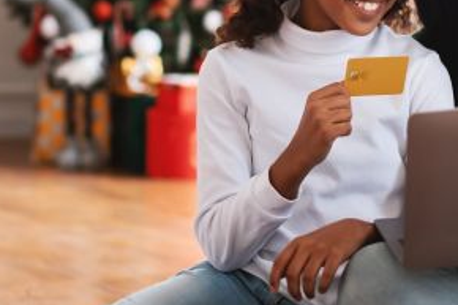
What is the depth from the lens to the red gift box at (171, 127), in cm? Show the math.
Edges: (172, 75), (170, 179)
Physical size parallel to the image plane ≈ 30.7 cm
Size in pixels = √((172 - 170)² + (179 - 75)²) = 104 px
Focal length ≈ 1650 px
Distance from the camera = focal length × physical size / size in pixels = 1650 × 30.7 / 104 = 487.1 cm
